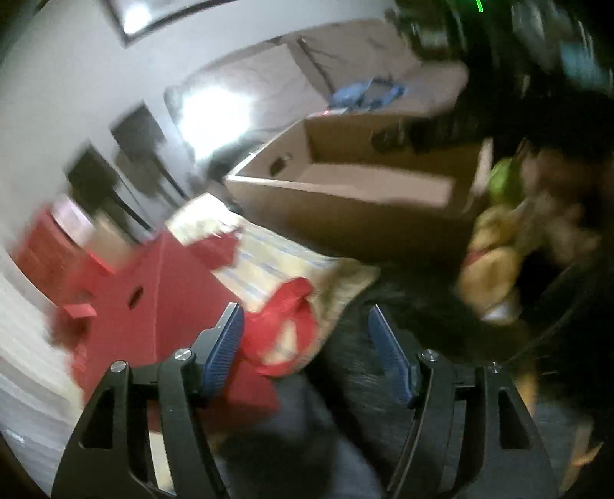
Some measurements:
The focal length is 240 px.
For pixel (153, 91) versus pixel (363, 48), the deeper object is pixel (363, 48).
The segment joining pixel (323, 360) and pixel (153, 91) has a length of 1.32 m.
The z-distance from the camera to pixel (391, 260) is 0.27 m.
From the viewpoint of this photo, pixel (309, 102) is 1.08 m away.
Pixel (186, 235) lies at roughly 0.38 m from the camera.
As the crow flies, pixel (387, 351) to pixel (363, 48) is 2.02 m.
